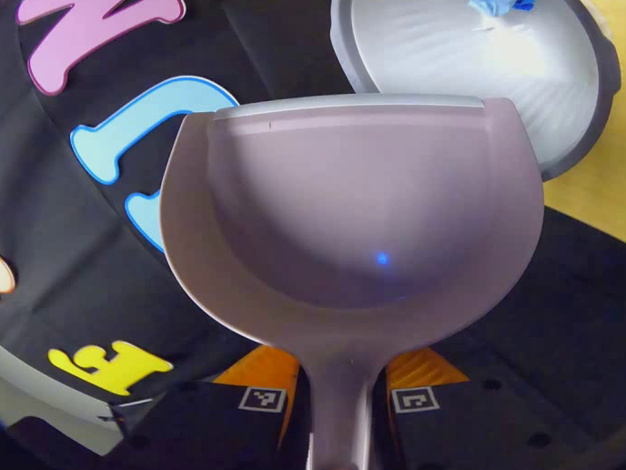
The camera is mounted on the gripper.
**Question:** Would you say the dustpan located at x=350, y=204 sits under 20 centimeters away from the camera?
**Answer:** Yes.

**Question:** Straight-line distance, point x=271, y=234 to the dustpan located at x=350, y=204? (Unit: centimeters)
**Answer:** Close to 5 centimeters.

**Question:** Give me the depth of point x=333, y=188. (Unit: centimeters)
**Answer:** Depth: 15 centimeters.

